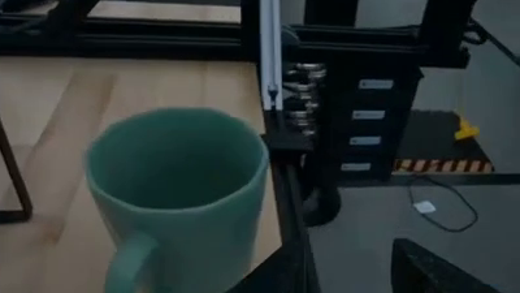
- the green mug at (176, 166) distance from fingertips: 17 cm.
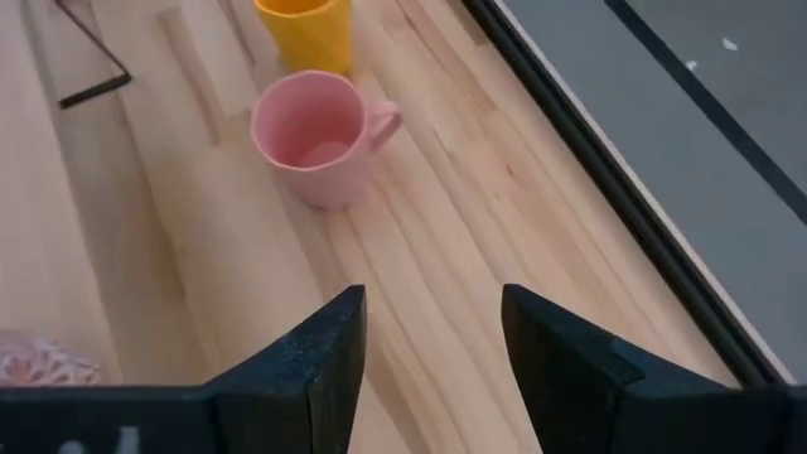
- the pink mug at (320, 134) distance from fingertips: 31 cm.
